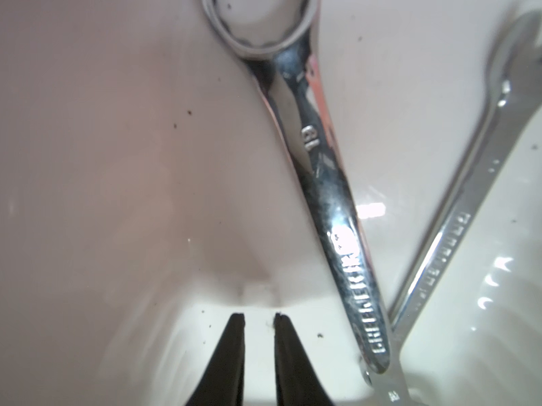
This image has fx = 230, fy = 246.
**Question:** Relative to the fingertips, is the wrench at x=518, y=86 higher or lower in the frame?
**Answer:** Higher.

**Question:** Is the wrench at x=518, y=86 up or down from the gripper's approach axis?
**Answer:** Up.

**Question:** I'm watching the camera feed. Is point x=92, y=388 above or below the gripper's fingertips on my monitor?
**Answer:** Below.

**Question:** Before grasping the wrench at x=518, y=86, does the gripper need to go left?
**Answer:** No.

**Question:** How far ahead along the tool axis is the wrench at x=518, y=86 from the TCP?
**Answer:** 0.9 cm.

